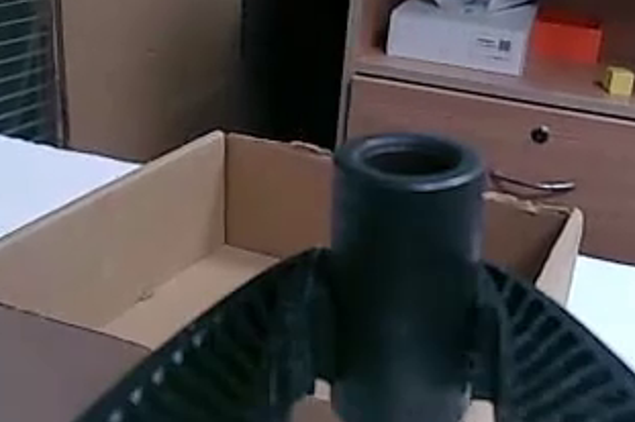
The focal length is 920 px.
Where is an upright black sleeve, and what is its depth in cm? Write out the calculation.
Position in the image: (407, 202)
Edges: (340, 285), (479, 289)
Span in pixels = sqrt((479 - 340)^2 + (289 - 285)^2) = 139 px
Real span ≈ 2.0 cm
Depth = focal length * real span / span in pixels = 920 * 2.0 / 139 = 13.2 cm
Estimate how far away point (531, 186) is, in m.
1.340
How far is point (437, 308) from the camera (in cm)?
13.0
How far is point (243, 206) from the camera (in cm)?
43.8
